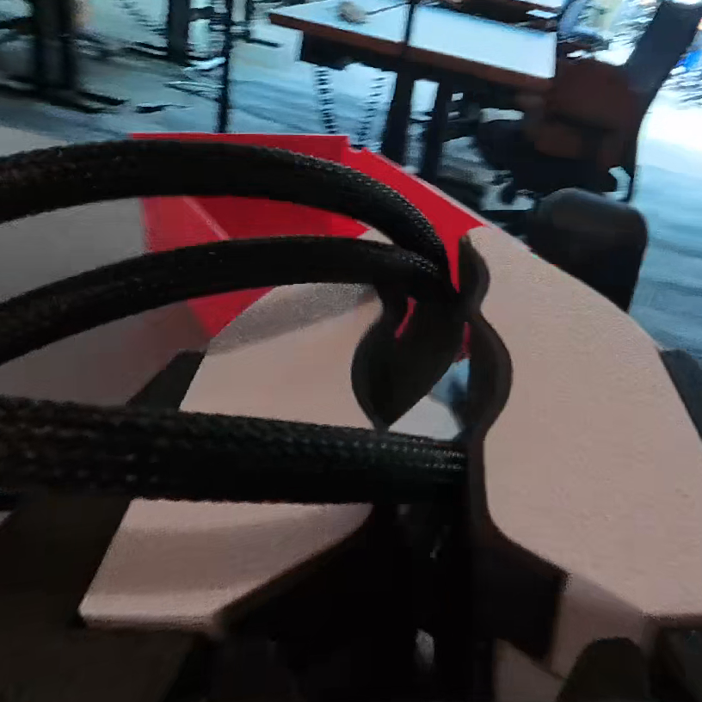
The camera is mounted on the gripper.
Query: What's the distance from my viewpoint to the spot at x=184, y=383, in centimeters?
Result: Roughly 9.4 centimeters from the viewpoint.
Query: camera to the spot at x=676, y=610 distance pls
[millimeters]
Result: 62 millimeters or so.
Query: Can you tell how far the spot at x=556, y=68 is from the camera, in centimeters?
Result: About 193.8 centimeters.
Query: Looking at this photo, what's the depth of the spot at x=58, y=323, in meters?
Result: Estimated at 0.092 meters.
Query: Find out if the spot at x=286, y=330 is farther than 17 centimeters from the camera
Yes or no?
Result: no
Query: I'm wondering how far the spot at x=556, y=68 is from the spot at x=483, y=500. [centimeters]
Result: Around 215.0 centimeters.
